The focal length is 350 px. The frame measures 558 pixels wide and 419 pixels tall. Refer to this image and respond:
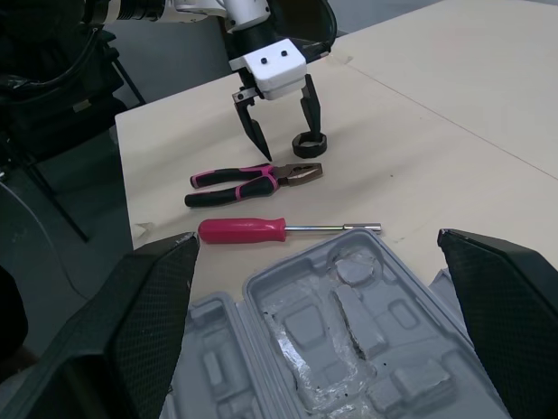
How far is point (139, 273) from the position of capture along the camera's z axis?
0.070 metres

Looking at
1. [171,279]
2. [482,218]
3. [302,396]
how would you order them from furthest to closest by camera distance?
[482,218] > [302,396] > [171,279]

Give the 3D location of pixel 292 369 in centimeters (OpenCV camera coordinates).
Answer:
(1.0, 10.9, 24.0)

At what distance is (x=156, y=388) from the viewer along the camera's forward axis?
0.230 ft

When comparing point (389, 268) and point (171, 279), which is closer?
point (171, 279)

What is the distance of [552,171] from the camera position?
33.4cm

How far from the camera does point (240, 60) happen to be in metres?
0.333

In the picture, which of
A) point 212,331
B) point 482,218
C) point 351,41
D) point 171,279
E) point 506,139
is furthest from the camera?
point 351,41

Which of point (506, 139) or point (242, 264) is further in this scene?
point (506, 139)

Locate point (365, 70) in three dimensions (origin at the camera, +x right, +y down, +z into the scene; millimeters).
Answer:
(141, -226, 572)

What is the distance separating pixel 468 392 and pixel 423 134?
29.5 cm

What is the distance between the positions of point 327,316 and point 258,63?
222 mm

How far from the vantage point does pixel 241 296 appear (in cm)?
29.8

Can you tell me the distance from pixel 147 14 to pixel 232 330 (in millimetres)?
290

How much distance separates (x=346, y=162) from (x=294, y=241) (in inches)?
4.94

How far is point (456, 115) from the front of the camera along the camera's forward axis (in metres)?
0.434

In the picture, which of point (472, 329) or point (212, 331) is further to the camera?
point (212, 331)

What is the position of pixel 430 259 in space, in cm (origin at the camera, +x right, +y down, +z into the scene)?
(12.4, 4.1, 28.8)

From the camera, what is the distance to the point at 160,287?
0.241 feet

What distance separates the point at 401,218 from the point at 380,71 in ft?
1.076

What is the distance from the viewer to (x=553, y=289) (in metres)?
0.063

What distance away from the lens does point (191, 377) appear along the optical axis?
0.248 meters

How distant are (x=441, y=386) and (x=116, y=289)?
21.7 centimetres
